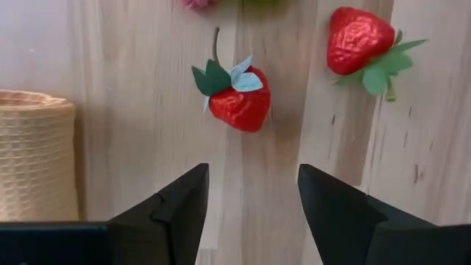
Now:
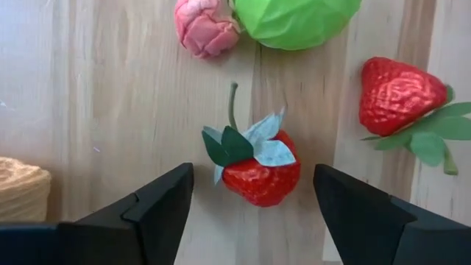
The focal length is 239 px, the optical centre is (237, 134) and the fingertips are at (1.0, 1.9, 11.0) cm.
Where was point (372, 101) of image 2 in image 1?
[333, 43]
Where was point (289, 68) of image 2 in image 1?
[268, 18]
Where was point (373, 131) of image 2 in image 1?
[336, 71]
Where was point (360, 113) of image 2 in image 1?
[327, 57]
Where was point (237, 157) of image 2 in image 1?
[219, 87]
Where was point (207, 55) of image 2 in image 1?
[196, 5]
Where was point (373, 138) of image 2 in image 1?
[338, 79]
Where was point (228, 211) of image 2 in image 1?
[217, 138]
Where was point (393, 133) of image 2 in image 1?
[351, 72]
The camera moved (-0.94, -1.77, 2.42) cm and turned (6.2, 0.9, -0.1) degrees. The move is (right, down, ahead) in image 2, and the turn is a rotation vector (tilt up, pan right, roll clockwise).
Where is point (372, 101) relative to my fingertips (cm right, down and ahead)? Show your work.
In image 1: (333, 43)
Lens distortion: small
Without the rotation = (333, 43) rotated by (-6.2, -0.9, 0.1) degrees = (326, 72)
Parallax in x = 326 - 372 = -46 px
Pixels from centre = 326 - 237 = 89 px
Depth = (focal length · move right - pixels from centre · move ahead) / parallax = (239 · (-0.94) - 89 · 2.42) / (-46) = (-224.66 - 215.38) / (-46) = -440.04 / (-46) = 9.6 cm
Right of the camera = (x - centre x) · depth / focal length = (372 - 237) · 9.6 / 239 = 5.4 cm
Down from the camera = (y - centre y) · depth / focal length = (101 - 134) · 9.6 / 239 = -1.3 cm
Offset = (right, down, depth) - fingertips = (5.4, -1.3, 9.6) - (1.0, 1.9, 11.0) = (4.4, -3.2, -1.4) cm
Between the fingers? no
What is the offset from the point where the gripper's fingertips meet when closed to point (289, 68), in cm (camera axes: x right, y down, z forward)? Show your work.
In image 1: (268, 18)
Lens distortion: small
Without the rotation = (268, 18) rotated by (-6.2, -0.9, 0.1) degrees = (263, 49)
Parallax in x = 263 - 289 = -26 px
Pixels from centre = 263 - 237 = 26 px
Depth = (focal length · move right - pixels from centre · move ahead) / parallax = (239 · (-0.94) - 26 · 2.42) / (-26) = (-224.66 - 62.92) / (-26) = -287.58 / (-26) = 11.1 cm
Right of the camera = (x - centre x) · depth / focal length = (289 - 237) · 11.1 / 239 = 2.4 cm
Down from the camera = (y - centre y) · depth / focal length = (68 - 134) · 11.1 / 239 = -3.1 cm
Offset = (right, down, depth) - fingertips = (2.4, -3.1, 11.1) - (1.0, 1.9, 11.0) = (1.4, -5.0, 0.1) cm
Between the fingers? no
